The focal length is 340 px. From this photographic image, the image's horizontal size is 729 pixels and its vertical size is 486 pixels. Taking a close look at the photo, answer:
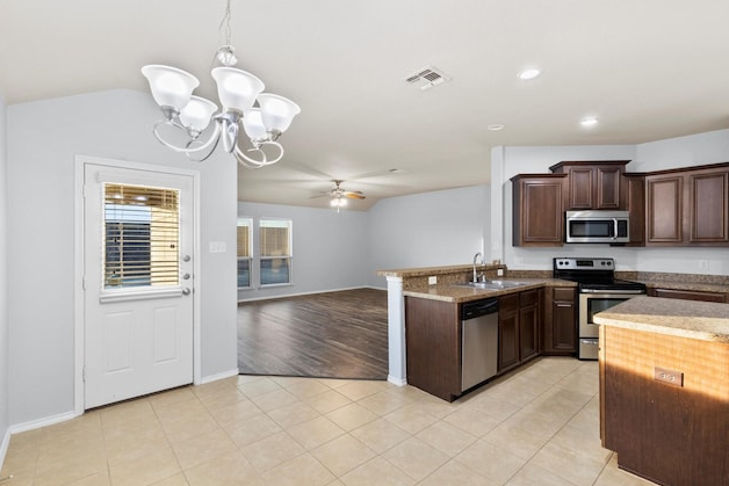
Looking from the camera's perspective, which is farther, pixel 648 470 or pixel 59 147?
pixel 59 147

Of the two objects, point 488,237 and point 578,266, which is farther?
point 488,237

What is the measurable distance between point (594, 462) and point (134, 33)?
3725 mm

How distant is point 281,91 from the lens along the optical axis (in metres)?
2.77

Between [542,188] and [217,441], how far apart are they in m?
4.16

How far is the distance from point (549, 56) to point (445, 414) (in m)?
2.70

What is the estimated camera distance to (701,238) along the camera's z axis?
3.61 m

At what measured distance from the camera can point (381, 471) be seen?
6.49 feet

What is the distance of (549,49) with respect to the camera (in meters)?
2.19

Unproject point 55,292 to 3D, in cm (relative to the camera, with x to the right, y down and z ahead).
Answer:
(-235, 38, 259)

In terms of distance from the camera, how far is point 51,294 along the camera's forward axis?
2.57m

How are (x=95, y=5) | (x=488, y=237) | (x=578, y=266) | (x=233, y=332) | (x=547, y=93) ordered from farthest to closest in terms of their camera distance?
1. (x=488, y=237)
2. (x=578, y=266)
3. (x=233, y=332)
4. (x=547, y=93)
5. (x=95, y=5)

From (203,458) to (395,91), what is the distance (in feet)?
9.76

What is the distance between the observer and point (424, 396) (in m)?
2.95

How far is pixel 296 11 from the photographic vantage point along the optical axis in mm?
1804

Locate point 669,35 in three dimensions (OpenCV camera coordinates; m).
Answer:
(1.87, -1.27, 2.05)

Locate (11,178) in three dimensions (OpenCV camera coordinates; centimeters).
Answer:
(-249, -46, 240)

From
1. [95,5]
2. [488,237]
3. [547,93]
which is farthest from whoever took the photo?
[488,237]

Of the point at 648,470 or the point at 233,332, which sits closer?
the point at 648,470

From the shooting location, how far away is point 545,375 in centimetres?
337

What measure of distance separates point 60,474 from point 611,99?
15.8 ft

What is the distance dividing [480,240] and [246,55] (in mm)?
6243

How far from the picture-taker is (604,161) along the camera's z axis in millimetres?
3998
